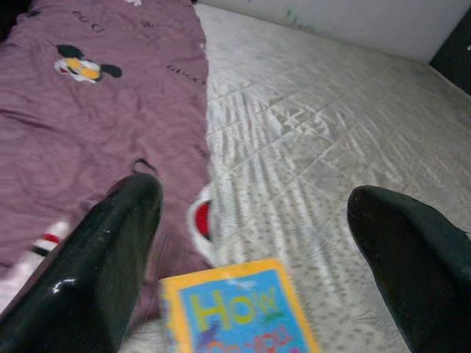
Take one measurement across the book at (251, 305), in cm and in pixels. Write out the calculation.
Physical size ≈ 16.6 cm
Edges: (164, 305), (299, 305)
Size in the image = 299 - 164 = 135 px
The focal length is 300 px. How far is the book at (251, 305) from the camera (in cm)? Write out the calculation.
Distance from the camera = focal length · physical size / size in the image = 300 · 16.6 / 135 = 36.9 cm
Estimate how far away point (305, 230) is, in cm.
48.8
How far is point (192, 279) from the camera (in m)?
0.350
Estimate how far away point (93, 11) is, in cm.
77.4
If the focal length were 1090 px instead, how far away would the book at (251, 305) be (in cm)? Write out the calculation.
Distance from the camera = focal length · physical size / size in the image = 1090 · 16.6 / 135 = 134.0 cm
